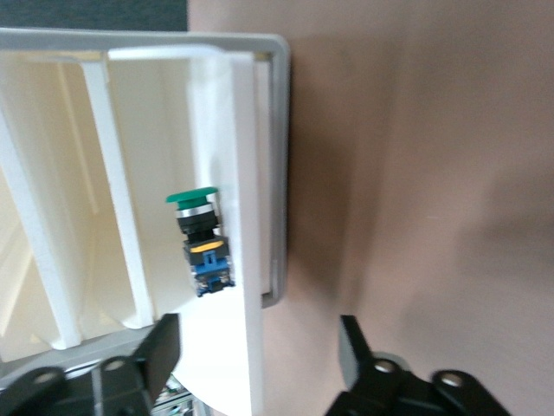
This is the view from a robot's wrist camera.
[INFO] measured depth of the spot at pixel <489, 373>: 16 cm
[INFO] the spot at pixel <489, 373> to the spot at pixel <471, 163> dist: 10 cm
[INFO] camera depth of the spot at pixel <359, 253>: 24 cm
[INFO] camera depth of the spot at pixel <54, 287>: 26 cm
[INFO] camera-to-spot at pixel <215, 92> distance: 24 cm
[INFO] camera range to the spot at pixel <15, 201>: 23 cm
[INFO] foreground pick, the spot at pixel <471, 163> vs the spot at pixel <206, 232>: The spot at pixel <471, 163>
